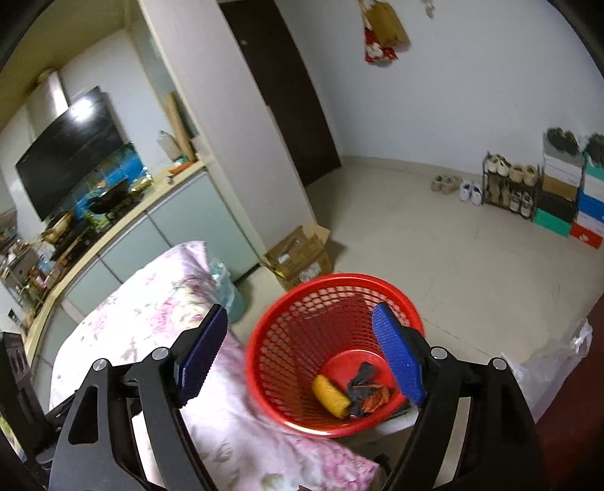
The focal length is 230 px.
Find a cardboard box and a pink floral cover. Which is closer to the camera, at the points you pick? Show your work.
Cardboard box: at (298, 260), depth ≈ 109.1 cm
Pink floral cover: at (145, 316), depth ≈ 36.8 cm
Compare the depths: 36.8 < 109.1
Closer to the camera: pink floral cover
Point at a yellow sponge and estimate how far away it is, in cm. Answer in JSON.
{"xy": [334, 401], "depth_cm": 29.1}
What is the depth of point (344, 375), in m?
0.347
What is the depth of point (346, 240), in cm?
141.0
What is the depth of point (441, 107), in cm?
118.0
